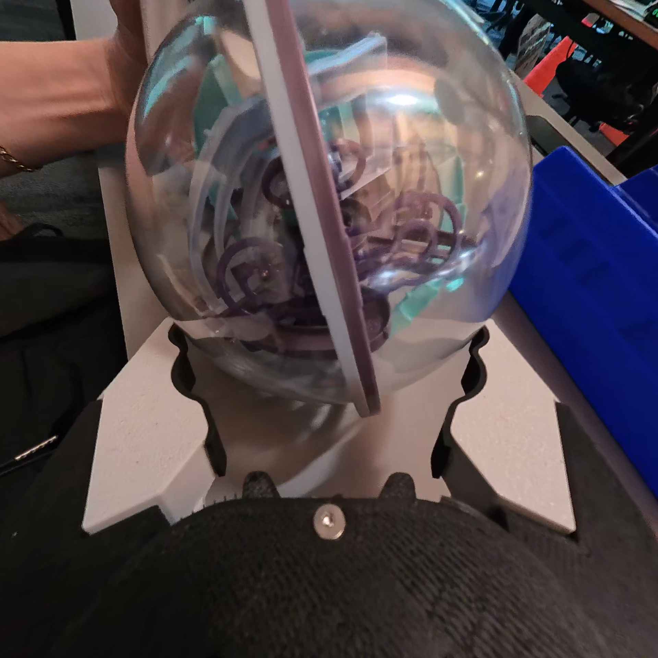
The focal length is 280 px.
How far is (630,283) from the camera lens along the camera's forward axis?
18.5 cm

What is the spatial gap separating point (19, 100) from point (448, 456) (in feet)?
0.981

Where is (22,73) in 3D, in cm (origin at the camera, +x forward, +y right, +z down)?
(16.6, -18.5, -15.4)

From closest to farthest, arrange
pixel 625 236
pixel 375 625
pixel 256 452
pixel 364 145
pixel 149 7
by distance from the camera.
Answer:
1. pixel 375 625
2. pixel 364 145
3. pixel 149 7
4. pixel 256 452
5. pixel 625 236

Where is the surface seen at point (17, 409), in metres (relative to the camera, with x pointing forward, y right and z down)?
(0.197, -0.222, 0.058)

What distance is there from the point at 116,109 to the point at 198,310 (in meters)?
0.199

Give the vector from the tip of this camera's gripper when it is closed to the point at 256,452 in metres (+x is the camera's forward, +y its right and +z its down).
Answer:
(0.002, -0.041, 0.083)

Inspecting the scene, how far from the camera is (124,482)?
59 mm

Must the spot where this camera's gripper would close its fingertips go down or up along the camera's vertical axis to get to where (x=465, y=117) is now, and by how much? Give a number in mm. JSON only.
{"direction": "up", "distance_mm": 41}

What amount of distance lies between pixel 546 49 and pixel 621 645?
5.149 meters

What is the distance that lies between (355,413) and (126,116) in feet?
0.827

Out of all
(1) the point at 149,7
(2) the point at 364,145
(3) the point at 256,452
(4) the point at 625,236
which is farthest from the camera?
(4) the point at 625,236

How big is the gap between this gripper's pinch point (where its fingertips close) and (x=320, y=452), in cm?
8.8

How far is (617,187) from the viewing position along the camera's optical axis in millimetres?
317

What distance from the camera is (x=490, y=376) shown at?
0.284ft

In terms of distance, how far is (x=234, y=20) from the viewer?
0.066 metres

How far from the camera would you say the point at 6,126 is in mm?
176

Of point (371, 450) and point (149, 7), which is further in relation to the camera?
point (371, 450)

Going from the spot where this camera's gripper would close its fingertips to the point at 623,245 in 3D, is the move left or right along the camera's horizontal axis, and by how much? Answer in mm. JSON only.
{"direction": "right", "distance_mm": 195}

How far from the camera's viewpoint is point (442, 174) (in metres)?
0.072

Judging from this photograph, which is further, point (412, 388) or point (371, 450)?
point (412, 388)

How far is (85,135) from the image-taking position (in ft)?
0.628

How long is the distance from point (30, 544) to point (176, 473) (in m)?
0.024

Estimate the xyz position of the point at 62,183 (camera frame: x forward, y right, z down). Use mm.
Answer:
(1034, -999, -544)

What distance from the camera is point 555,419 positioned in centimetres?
7.3

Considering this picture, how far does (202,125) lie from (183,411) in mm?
75

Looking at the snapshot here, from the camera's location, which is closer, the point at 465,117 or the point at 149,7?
the point at 465,117
